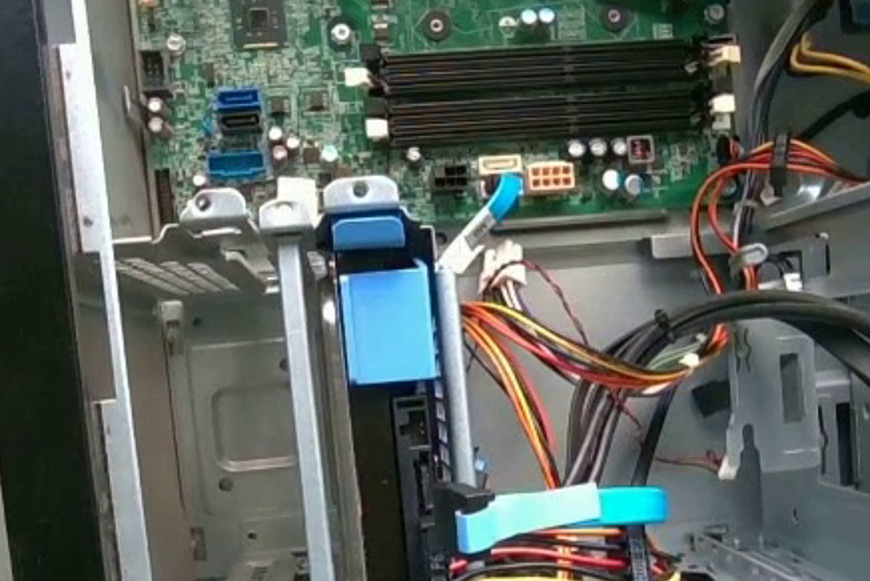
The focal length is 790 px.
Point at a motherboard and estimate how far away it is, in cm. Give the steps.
Pixel: (439, 50)
Edge pixels: (140, 68), (713, 68)
Size in the image = 713 - 140 = 573 px
Physical size ≈ 23.6 cm
Depth = focal length · physical size / size in the image = 790 · 23.6 / 573 = 32.5 cm
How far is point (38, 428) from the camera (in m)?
0.166
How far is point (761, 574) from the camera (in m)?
0.292
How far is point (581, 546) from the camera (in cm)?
19.3
